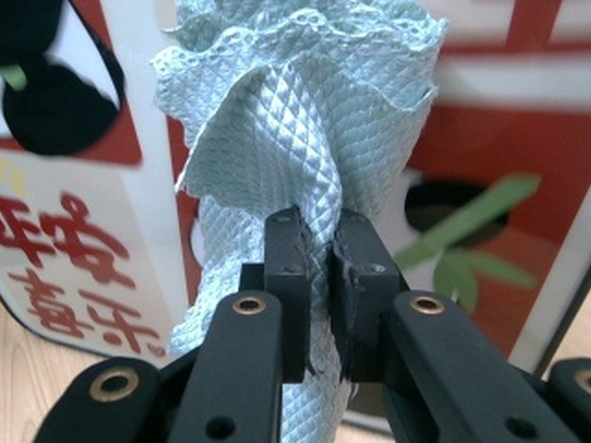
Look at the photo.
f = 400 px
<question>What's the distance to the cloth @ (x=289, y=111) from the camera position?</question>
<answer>About 84 millimetres</answer>
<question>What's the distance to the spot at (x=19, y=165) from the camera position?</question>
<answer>About 170 millimetres</answer>
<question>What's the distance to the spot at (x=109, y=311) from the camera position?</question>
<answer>About 220 millimetres</answer>
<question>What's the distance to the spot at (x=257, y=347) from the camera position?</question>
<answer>About 59 millimetres</answer>
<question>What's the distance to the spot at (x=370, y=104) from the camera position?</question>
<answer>About 82 millimetres</answer>
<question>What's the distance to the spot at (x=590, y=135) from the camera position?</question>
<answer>About 102 millimetres</answer>
